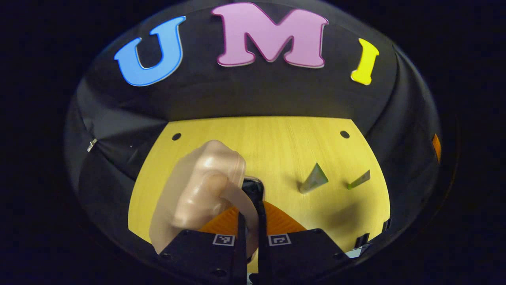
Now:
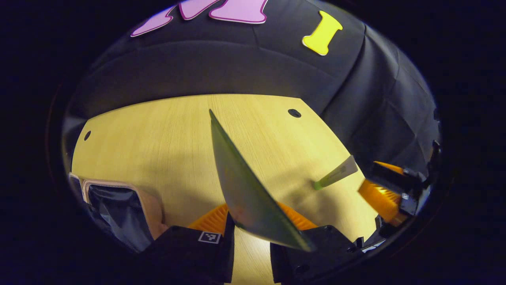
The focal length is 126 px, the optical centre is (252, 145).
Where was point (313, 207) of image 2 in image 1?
[344, 202]
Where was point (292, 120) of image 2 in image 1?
[342, 140]
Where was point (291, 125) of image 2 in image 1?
[341, 145]
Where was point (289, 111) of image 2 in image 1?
[341, 132]
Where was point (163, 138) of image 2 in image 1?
[258, 148]
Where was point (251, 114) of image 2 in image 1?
[315, 135]
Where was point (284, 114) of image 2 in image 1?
[337, 135]
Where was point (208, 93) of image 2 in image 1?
[284, 115]
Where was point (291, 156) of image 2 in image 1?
[337, 167]
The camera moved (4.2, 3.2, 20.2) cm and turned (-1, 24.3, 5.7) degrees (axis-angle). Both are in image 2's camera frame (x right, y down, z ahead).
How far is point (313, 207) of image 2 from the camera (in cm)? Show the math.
Match in image 1: (344, 202)
Lens distortion: too large to triangulate
Estimated depth ≈ 22.5 cm
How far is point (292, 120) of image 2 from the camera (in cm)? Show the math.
Match in image 1: (342, 140)
Lens distortion: too large to triangulate
Estimated depth ≈ 41.4 cm
